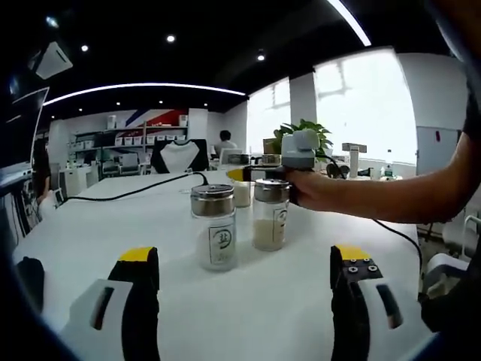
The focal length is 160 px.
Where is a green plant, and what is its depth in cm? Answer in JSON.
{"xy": [286, 128], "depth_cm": 96.1}
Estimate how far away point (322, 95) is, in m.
2.300
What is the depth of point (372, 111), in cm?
159.7
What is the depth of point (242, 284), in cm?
13.1
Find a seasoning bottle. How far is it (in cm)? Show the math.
Pixel: (271, 192)
Edges: (253, 214), (286, 215)
Size in pixels = sqrt((286 - 253)^2 + (215 - 214)^2) = 33 px
Physical size: about 4.1 cm
Distance = focal length * physical size / size in pixels = 160 * 4.1 / 33 = 19.9 cm
